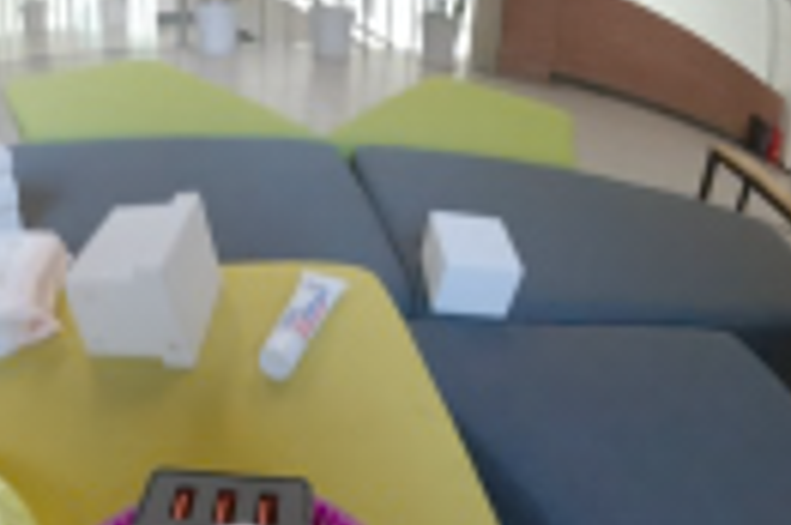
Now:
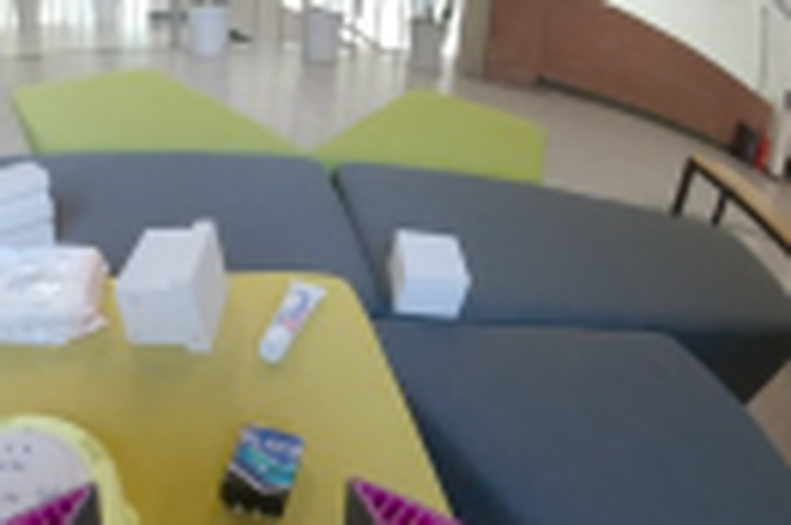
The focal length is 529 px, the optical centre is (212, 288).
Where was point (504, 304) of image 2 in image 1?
[555, 301]
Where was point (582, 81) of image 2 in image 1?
[598, 75]
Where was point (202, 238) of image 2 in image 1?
[182, 216]
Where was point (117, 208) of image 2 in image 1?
[102, 195]
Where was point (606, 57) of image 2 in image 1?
[621, 50]
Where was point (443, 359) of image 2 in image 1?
[495, 368]
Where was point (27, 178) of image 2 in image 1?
out of view
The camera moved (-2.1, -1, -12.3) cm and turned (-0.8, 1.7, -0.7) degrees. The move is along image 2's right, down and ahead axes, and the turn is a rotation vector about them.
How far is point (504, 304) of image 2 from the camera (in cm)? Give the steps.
In image 1: (555, 301)
Lens distortion: too large to triangulate
Estimated depth: about 60.9 cm
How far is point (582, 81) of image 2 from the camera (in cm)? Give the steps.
In image 1: (598, 75)
Lens distortion: too large to triangulate
Estimated depth: about 401.2 cm
